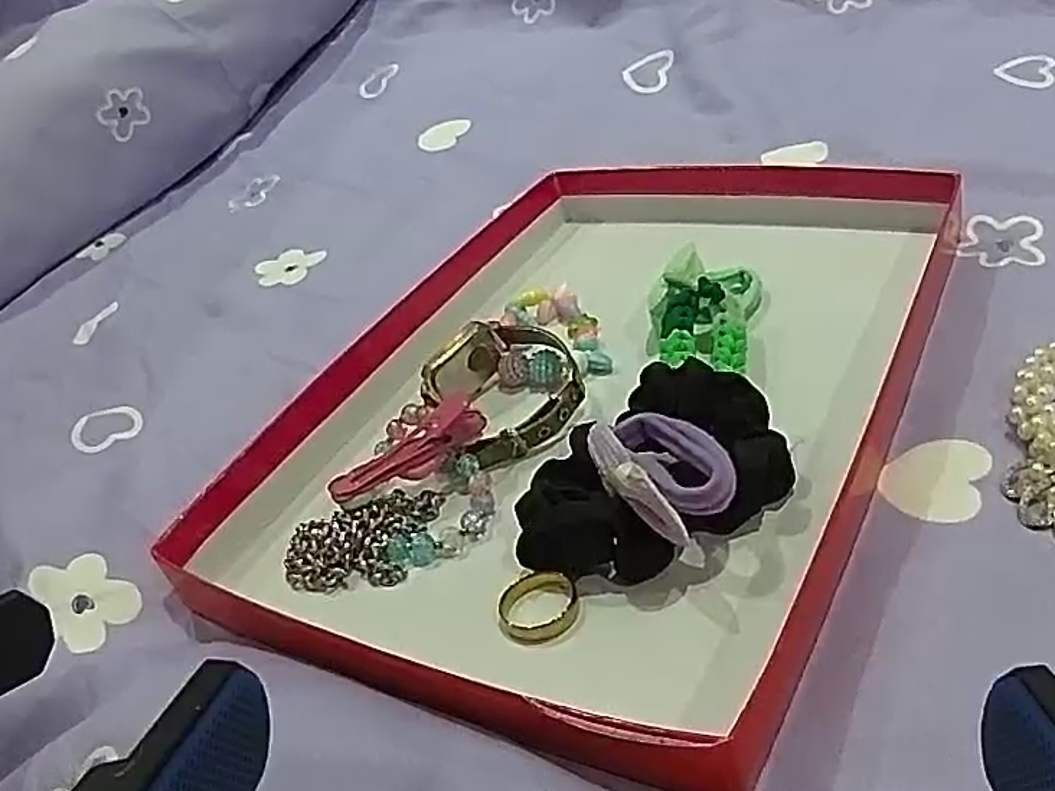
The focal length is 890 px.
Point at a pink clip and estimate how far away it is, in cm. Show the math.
Location: (420, 445)
Edges: (331, 493), (480, 412)
Span in pixels = √((480 − 331)² + (493 − 412)²) = 170 px
Real span ≈ 5.8 cm
Depth = focal length × real span ÷ span in pixels = 890 × 5.8 ÷ 170 = 30.4 cm
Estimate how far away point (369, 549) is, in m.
0.281
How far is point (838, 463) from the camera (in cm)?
26.9
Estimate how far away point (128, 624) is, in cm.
26.6
